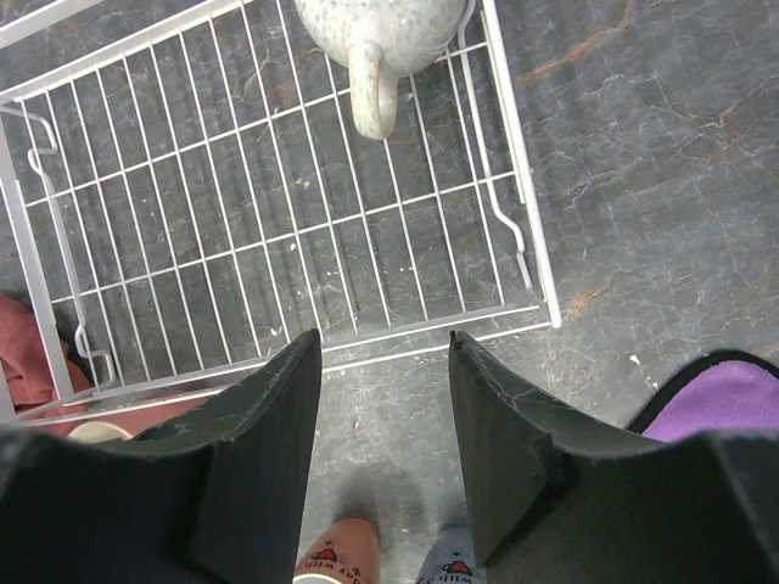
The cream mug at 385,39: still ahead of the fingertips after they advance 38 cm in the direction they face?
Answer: no
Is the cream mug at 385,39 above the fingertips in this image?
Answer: yes
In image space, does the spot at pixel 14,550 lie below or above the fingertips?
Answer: below
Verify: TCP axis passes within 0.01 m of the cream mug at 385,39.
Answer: no
